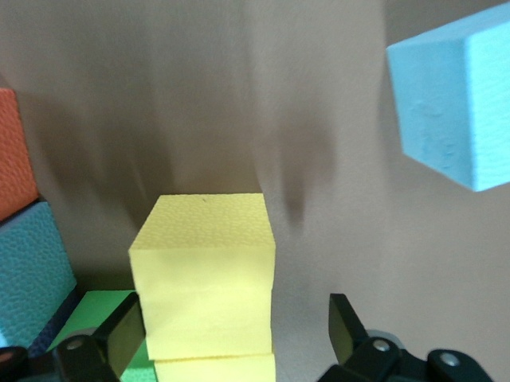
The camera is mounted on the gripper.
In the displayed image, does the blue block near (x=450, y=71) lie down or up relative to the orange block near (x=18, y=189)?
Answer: up
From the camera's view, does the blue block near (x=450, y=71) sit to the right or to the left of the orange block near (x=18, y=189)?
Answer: right
